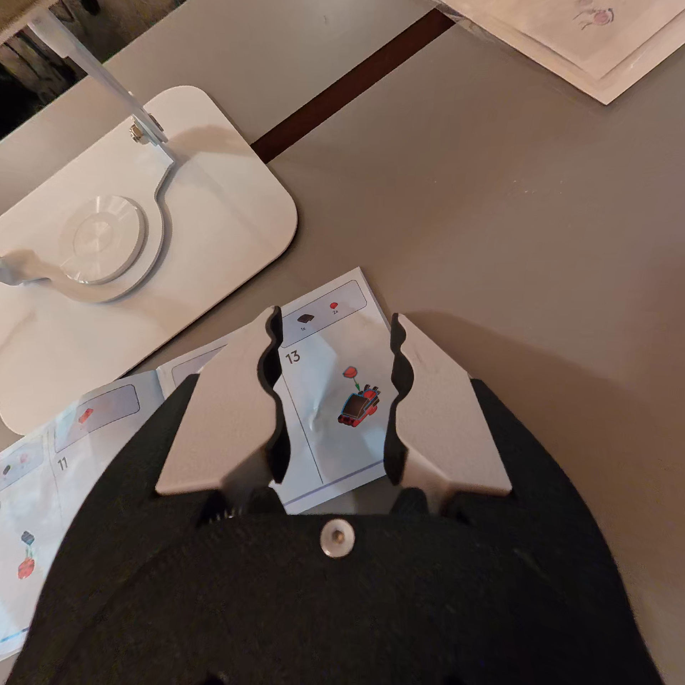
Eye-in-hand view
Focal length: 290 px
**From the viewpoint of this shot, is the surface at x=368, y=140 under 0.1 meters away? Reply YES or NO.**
NO

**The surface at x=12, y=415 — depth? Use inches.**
7.1 inches

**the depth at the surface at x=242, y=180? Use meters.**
0.185 meters

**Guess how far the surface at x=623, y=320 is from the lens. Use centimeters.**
13.8 centimeters

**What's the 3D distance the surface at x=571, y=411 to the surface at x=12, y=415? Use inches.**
12.5 inches

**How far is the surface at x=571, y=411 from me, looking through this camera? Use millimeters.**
134 millimeters

